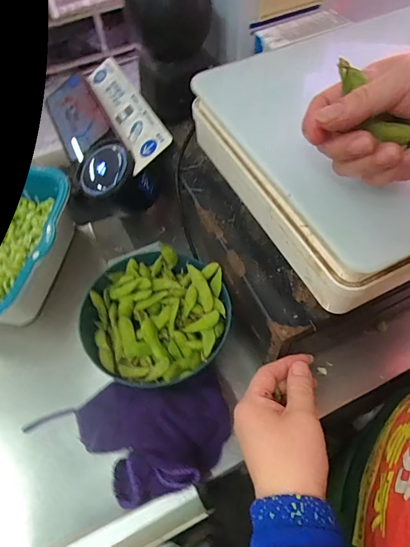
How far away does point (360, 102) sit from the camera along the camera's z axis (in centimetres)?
22.7

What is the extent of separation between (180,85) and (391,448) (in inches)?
16.98

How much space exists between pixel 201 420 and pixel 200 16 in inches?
16.39

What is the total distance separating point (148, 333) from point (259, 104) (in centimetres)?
27.3

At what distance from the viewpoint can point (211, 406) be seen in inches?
14.13

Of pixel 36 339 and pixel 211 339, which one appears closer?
pixel 211 339

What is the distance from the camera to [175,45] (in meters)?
0.42

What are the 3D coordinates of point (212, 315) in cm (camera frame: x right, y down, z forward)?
(0.8, 4.4, 39.0)

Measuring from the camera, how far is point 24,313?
478mm

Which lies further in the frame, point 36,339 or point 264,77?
point 36,339

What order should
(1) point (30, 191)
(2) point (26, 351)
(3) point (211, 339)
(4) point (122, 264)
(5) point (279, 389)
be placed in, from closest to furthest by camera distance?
(5) point (279, 389)
(3) point (211, 339)
(4) point (122, 264)
(2) point (26, 351)
(1) point (30, 191)

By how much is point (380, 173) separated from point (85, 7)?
2220mm

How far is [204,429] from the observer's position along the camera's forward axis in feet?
1.15

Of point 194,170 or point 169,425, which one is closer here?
point 169,425

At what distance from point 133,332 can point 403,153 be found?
0.957ft

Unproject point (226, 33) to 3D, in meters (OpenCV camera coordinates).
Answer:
(0.026, -0.296, 0.467)

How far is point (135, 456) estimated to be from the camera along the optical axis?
1.111 ft

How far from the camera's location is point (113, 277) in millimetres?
422

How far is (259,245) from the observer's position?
38.3cm

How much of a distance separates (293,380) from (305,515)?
97mm

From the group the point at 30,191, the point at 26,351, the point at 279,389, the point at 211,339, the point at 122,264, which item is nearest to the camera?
the point at 279,389

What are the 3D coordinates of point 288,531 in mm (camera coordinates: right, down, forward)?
(49, 152, 224)

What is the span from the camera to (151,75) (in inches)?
18.26
